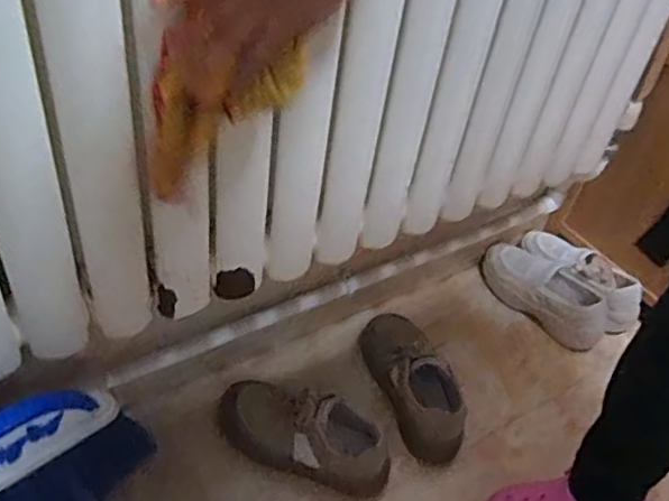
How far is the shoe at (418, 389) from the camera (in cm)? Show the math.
Edge pixels: (381, 313), (453, 459)
Physical size across the line of sight: about 24.7 cm
Size in pixels = sqrt((453 - 381)^2 + (459 - 313)^2) = 163 px
Focal length: about 650 px
Distance from the camera = focal length * physical size / size in pixels = 650 * 24.7 / 163 = 98.5 cm
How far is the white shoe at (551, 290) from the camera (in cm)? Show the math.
Edge pixels: (486, 251), (603, 336)
Physical size across the line of sight: about 26.3 cm
Size in pixels = sqrt((603 - 486)^2 + (336 - 251)^2) = 145 px
Distance from the camera = focal length * physical size / size in pixels = 650 * 26.3 / 145 = 117.9 cm
